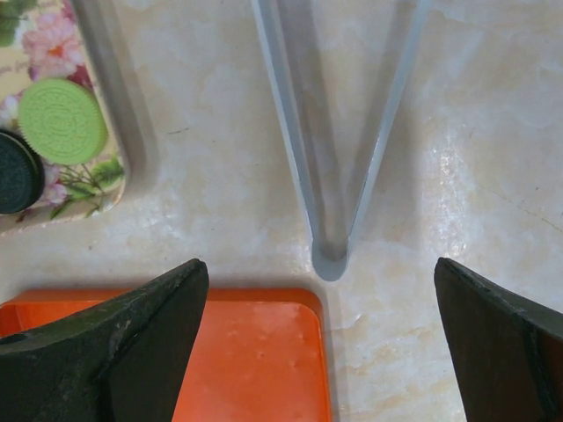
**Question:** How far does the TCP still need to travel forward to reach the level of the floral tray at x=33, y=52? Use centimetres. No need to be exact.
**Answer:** 11 cm

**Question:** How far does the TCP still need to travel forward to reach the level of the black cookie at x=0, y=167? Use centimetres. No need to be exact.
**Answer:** 7 cm

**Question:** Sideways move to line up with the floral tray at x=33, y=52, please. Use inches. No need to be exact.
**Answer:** left 6 in

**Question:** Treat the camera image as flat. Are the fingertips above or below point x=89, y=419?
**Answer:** above

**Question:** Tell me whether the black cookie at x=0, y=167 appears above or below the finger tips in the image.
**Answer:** above

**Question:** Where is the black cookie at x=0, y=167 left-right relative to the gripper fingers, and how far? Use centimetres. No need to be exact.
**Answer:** left 17 cm

